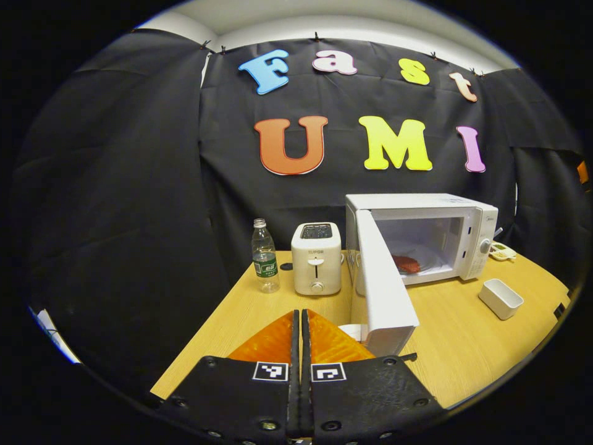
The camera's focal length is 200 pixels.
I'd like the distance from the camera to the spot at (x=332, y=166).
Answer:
77.2 cm
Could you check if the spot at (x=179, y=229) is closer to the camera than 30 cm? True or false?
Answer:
false
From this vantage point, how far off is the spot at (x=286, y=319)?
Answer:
12.4 cm
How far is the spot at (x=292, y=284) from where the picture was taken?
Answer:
52.0 cm
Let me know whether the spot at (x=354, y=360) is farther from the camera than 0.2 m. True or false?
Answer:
false
